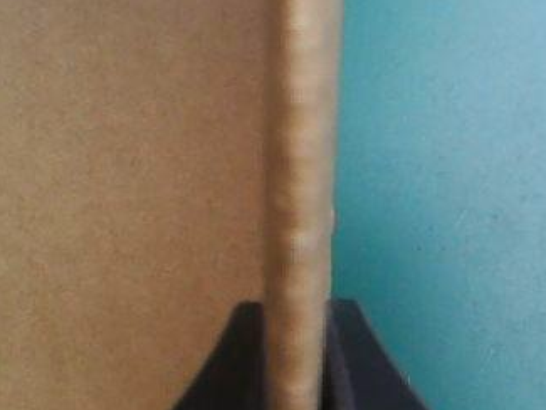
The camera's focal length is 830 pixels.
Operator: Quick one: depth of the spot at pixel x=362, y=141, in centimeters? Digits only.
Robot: 36.6
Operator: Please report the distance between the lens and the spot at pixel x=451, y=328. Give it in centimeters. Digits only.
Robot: 34.0
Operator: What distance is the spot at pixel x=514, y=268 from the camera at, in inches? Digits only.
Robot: 13.3
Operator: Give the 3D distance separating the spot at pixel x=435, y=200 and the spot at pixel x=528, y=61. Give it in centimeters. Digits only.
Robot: 7.4
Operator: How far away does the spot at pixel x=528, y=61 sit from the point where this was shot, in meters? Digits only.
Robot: 0.356
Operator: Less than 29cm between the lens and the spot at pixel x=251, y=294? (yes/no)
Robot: Yes
